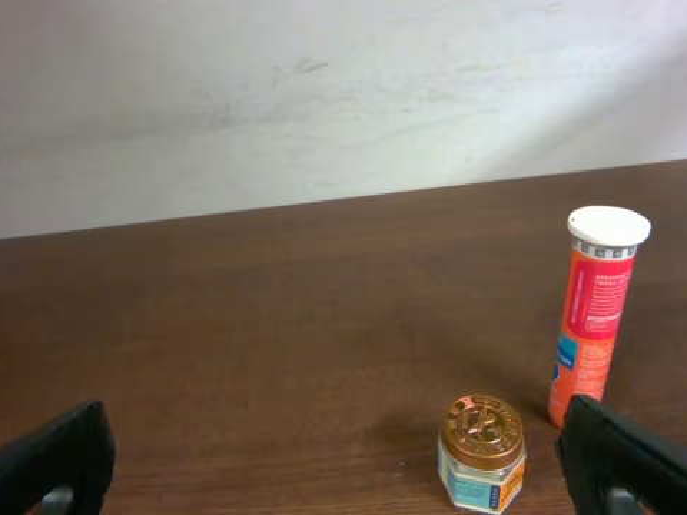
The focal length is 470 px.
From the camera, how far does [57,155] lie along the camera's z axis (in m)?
0.618

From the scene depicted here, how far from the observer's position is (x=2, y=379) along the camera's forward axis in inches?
15.36

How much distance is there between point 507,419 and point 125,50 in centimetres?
57.7

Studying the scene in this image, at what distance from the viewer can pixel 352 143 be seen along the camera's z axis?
0.605 metres

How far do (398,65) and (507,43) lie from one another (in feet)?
0.423

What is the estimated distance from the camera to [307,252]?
20.40 inches

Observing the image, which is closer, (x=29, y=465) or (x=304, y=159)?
(x=29, y=465)

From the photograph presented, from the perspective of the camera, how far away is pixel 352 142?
0.604 m

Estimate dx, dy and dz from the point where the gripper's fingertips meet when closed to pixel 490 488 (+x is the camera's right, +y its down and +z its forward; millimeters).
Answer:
(72, 77, 127)

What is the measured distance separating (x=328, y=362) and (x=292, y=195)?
13.15 inches

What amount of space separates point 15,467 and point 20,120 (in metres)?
0.678

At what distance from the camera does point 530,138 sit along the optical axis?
1.960ft

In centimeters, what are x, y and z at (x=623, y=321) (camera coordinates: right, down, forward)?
(21.5, 4.9, 35.5)

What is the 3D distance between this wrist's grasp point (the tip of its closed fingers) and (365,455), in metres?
0.206

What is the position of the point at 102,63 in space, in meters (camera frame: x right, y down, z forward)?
(-0.294, -0.236, 0.561)

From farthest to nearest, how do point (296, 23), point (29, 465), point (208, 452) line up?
point (296, 23)
point (208, 452)
point (29, 465)

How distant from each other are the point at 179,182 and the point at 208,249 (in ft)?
0.454

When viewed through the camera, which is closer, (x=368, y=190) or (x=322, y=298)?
(x=322, y=298)

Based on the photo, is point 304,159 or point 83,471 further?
point 304,159

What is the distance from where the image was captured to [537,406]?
29.7cm

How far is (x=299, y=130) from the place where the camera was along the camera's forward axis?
59.8cm

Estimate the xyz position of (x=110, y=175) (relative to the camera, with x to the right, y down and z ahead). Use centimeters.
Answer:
(-31.8, -11.3, 63.1)

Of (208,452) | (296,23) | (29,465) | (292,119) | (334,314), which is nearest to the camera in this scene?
(29,465)

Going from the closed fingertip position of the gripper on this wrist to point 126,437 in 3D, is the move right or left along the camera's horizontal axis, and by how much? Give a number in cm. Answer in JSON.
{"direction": "left", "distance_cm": 14.8}

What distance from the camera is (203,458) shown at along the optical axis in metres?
0.295

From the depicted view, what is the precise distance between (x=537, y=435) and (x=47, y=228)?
69.2cm

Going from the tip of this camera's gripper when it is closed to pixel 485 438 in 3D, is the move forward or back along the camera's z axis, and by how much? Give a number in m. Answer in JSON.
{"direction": "forward", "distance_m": 0.125}
